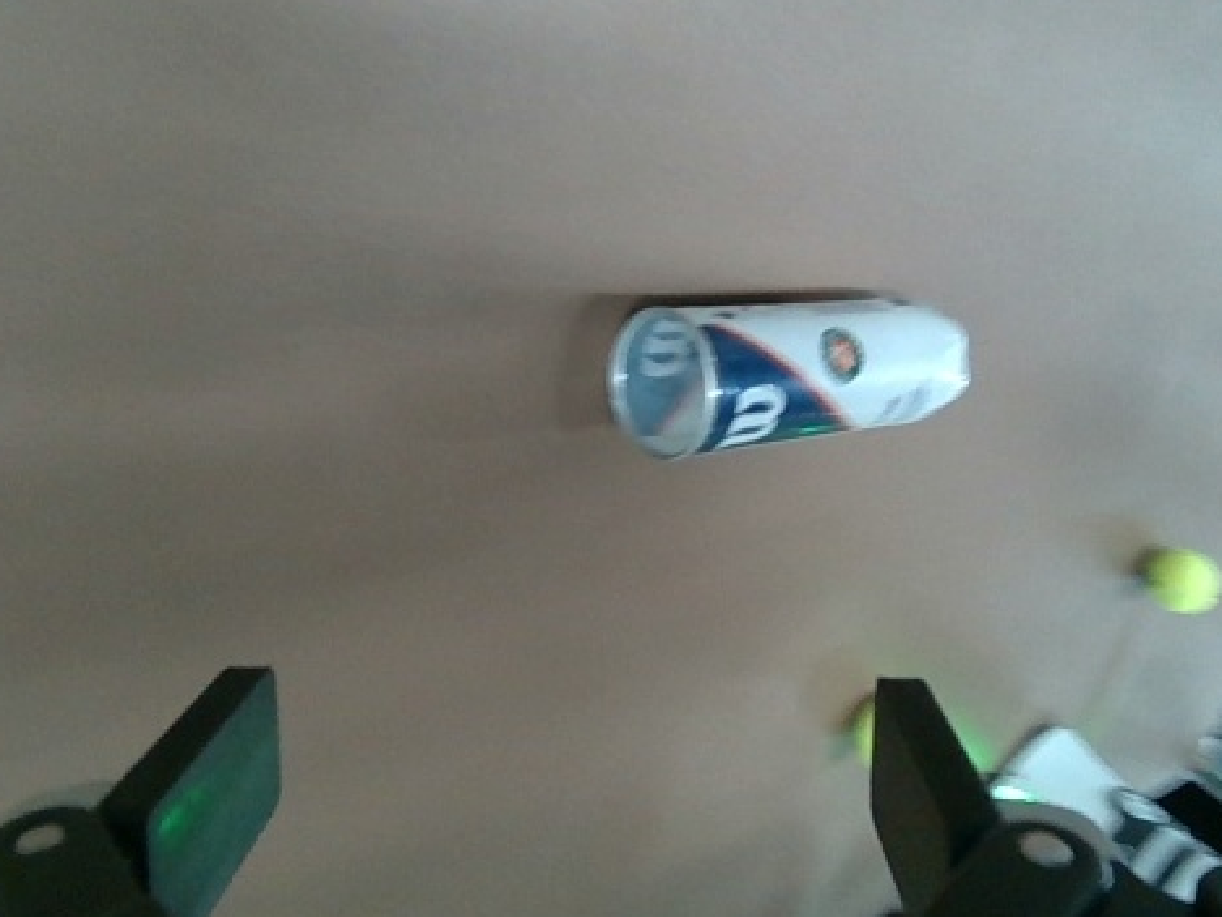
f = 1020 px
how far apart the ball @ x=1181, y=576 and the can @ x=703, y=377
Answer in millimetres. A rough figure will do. 840
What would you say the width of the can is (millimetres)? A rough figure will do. 69
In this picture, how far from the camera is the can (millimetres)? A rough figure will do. 475
